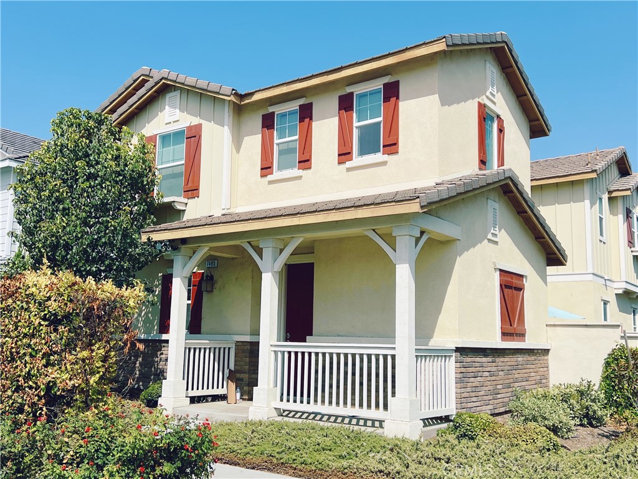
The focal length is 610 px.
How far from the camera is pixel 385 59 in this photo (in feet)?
38.2

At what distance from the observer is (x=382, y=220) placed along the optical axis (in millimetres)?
9445

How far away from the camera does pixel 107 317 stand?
865 cm

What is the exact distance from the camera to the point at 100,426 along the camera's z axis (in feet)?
20.5

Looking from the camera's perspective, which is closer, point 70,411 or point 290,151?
point 70,411

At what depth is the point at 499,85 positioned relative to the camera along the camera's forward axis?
13492 mm

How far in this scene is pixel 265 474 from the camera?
7555 mm

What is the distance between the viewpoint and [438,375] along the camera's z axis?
9.77m

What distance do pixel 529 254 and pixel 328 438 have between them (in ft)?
24.5

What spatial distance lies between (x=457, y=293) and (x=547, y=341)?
477 centimetres

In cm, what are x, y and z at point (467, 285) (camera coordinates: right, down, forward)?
(267, 83, 1098)

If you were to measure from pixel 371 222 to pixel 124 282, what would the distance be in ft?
19.9

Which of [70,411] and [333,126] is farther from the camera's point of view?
[333,126]

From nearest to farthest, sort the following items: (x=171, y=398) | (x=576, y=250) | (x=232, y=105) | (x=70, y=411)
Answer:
(x=70, y=411) < (x=171, y=398) < (x=232, y=105) < (x=576, y=250)

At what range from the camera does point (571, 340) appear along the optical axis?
45.5 feet

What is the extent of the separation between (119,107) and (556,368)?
41.9ft

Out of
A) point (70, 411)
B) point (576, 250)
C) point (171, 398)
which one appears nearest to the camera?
point (70, 411)

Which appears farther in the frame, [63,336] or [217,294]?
[217,294]

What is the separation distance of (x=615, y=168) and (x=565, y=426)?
13966 millimetres

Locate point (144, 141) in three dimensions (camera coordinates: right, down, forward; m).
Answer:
(-4.14, -2.33, 14.54)

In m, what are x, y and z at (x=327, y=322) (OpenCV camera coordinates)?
(0.16, 1.62, 12.00)

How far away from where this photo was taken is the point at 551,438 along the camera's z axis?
9000 millimetres

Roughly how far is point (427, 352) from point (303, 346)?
2087 mm
